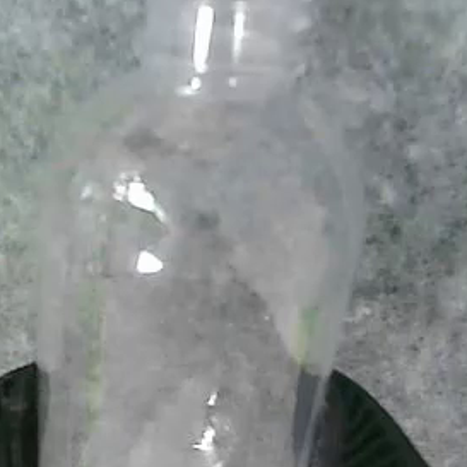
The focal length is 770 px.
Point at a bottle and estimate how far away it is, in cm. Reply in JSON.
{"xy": [204, 218], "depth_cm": 11.4}
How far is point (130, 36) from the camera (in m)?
0.11
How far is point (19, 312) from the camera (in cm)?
13.5
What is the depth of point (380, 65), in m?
0.11
